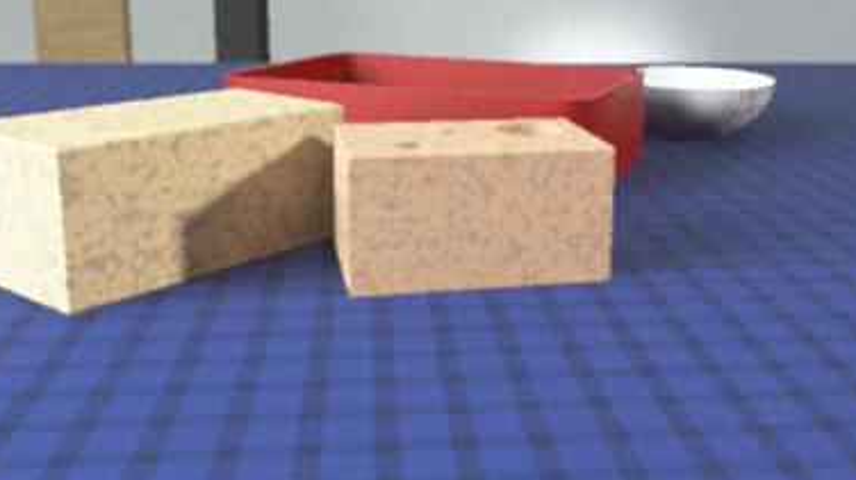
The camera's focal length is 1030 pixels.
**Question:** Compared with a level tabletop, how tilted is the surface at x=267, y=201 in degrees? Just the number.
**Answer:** 90

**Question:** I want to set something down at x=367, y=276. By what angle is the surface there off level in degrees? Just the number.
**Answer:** 90

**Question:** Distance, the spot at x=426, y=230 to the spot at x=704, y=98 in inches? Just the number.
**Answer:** 9.1

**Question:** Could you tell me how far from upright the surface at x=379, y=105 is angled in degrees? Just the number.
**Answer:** 0

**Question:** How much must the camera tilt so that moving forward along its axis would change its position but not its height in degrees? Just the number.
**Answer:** 17

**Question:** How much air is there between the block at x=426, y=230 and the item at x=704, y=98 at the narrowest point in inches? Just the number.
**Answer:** 6.1

